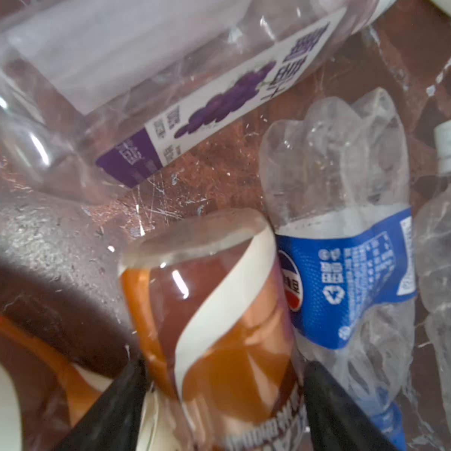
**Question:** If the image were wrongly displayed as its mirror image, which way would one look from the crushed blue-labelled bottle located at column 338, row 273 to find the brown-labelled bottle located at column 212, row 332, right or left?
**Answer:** Right

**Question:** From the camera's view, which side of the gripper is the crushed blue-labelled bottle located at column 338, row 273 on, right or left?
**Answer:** Right

